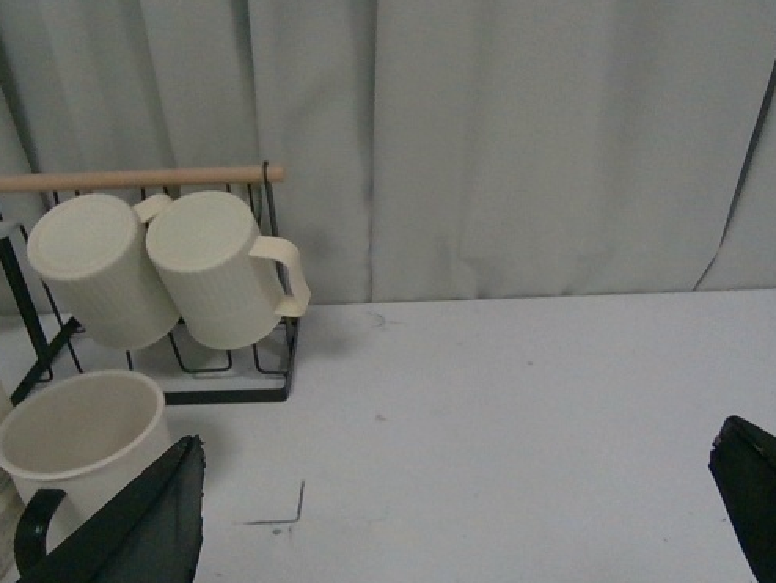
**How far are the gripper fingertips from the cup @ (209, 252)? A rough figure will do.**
13 inches

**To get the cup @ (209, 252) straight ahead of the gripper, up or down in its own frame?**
down

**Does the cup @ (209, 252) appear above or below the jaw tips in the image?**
above

